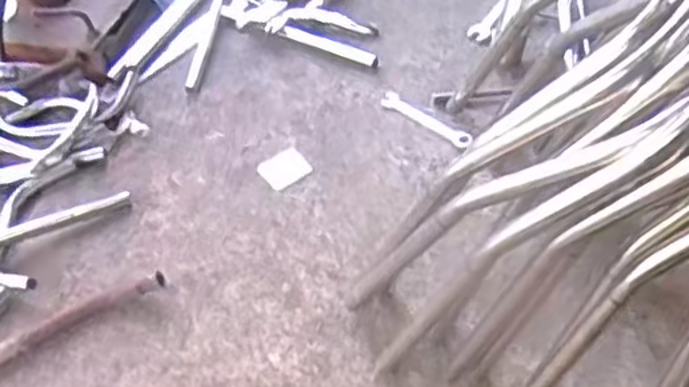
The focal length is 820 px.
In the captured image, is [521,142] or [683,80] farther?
[521,142]

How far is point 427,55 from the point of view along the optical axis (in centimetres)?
126.6

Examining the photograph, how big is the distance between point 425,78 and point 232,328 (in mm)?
488

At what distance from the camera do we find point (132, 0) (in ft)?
4.685

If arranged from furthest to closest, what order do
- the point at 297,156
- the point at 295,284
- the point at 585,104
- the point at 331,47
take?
1. the point at 331,47
2. the point at 297,156
3. the point at 295,284
4. the point at 585,104

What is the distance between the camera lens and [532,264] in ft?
2.311

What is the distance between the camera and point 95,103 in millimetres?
1294

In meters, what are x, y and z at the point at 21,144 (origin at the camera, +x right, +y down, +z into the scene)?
(-0.477, -0.072, 1.272)

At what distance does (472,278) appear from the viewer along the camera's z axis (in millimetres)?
727

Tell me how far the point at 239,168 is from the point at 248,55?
242mm

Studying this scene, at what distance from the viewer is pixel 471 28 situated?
50.70 inches

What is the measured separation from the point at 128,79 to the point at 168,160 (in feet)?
0.645

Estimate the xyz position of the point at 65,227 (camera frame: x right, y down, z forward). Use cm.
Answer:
(-37.8, 4.6, 116.0)

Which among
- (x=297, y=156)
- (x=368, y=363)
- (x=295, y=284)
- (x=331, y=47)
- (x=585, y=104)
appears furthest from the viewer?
(x=331, y=47)

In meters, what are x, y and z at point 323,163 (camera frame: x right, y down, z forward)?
(-0.029, -0.042, 1.151)

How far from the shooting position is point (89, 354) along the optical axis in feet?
3.291

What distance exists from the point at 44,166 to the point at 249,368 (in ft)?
1.622

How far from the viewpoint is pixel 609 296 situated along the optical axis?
0.675 m

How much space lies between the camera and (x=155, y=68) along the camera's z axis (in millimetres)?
1348

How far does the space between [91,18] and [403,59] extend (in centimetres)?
51.7

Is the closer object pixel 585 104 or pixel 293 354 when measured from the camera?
pixel 585 104

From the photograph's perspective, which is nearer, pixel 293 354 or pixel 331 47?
pixel 293 354

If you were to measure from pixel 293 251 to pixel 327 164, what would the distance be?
0.147 m
